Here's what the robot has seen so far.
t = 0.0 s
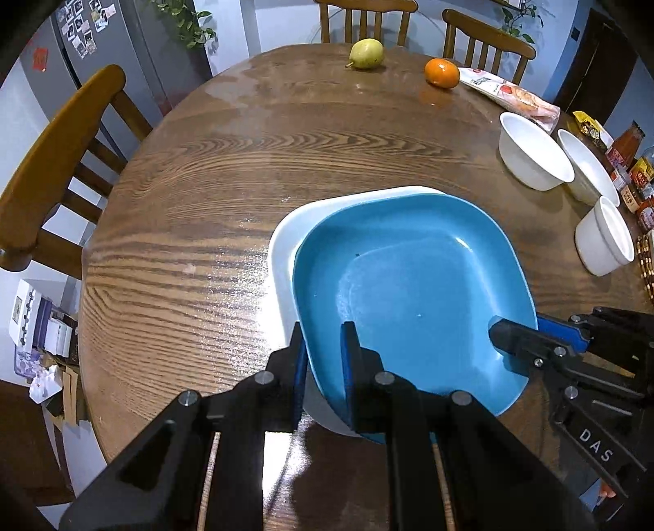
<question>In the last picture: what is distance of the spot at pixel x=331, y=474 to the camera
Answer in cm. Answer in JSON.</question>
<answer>{"result_cm": 11.4}</answer>
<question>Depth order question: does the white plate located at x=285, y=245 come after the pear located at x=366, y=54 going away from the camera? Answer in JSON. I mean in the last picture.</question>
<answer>{"result": false}</answer>
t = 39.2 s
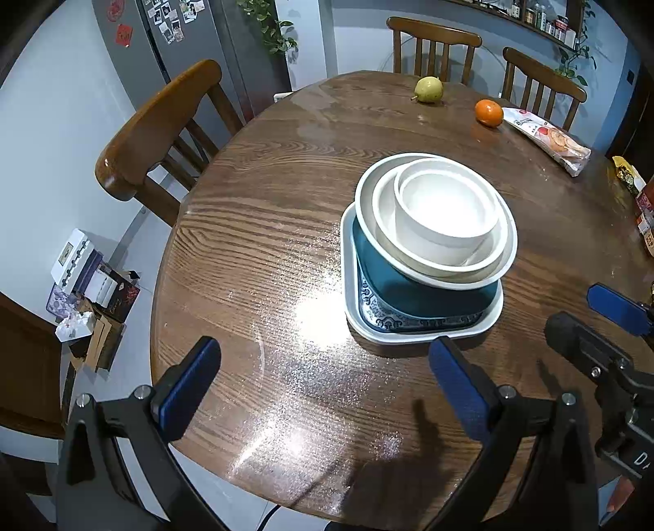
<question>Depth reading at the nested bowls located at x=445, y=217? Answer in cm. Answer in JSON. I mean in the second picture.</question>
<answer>{"result_cm": 17.4}</answer>
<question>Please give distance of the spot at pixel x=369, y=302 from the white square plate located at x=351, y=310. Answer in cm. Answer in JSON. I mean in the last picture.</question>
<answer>{"result_cm": 2.2}</answer>
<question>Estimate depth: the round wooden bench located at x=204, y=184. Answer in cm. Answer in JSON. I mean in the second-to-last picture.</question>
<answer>{"result_cm": 20.8}</answer>
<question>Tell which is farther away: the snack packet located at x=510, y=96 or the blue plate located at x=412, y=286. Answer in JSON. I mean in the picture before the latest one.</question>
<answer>{"result": "snack packet"}</answer>
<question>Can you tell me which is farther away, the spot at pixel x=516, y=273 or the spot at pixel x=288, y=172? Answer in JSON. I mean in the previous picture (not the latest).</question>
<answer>{"result": "spot at pixel x=288, y=172"}</answer>
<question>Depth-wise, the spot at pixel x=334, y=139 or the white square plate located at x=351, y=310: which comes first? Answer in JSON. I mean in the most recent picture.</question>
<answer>{"result": "white square plate located at x=351, y=310"}</answer>
